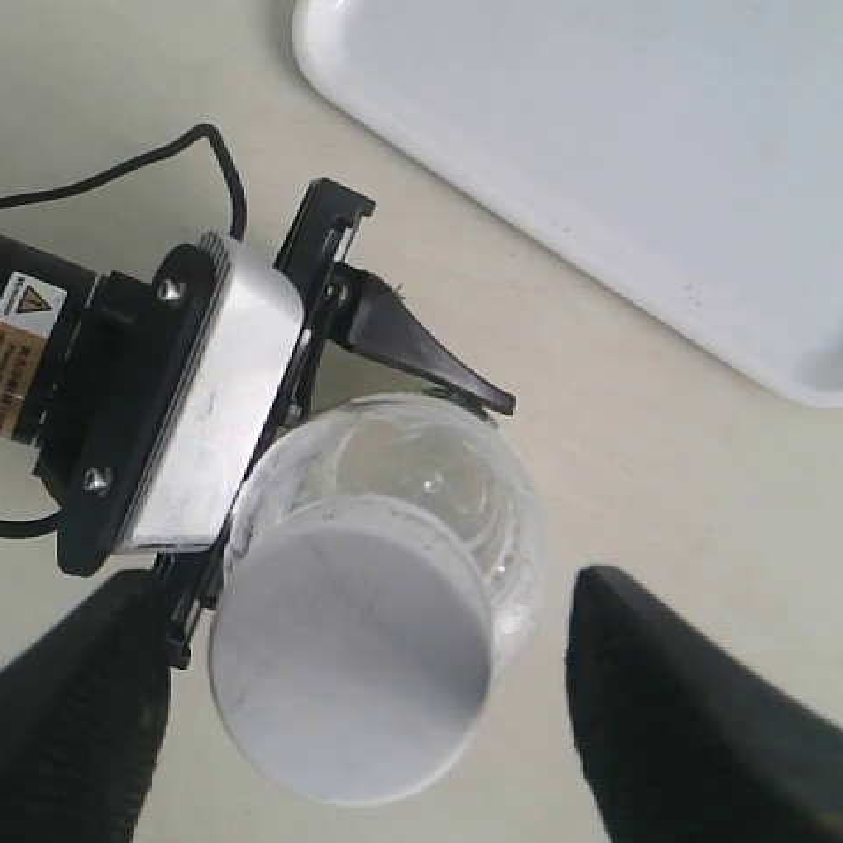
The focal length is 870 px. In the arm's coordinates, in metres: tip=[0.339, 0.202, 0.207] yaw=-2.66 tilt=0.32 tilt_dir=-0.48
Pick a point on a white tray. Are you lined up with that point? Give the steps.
White tray: at (723, 158)
Spot straight below the gripper: (373, 635)
Offset right in the image ≈ 0.093 m
Offset up in the image ≈ 0.104 m
Image right, in the arm's axes = (cos(yaw), sin(yaw)) = (cos(-2.66), sin(-2.66)) = (-0.886, -0.463)
Image up, in the arm's axes = (-sin(yaw), cos(yaw)) = (0.463, -0.886)
Move = offset right × image right + offset up × image up = 0.093 × (-0.886, -0.463) + 0.104 × (0.463, -0.886) = (-0.034, -0.135) m
Target = tip + move = (0.339, 0.202) + (-0.034, -0.135) = (0.305, 0.067) m
Distance to move = √((-0.034)² + (-0.135)²) = 0.139 m
Lined up (within 0.02 m)? 0.139 ≥ 0.02, so no
